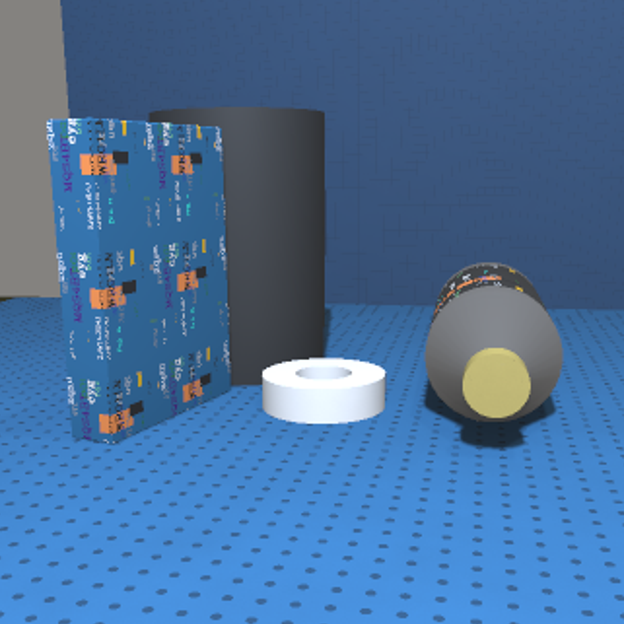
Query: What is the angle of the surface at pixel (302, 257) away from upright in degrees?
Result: 1
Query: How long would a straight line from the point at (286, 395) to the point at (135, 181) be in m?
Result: 0.134
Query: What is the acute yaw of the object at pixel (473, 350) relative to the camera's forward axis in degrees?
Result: 11
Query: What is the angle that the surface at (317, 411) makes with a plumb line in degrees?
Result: 0
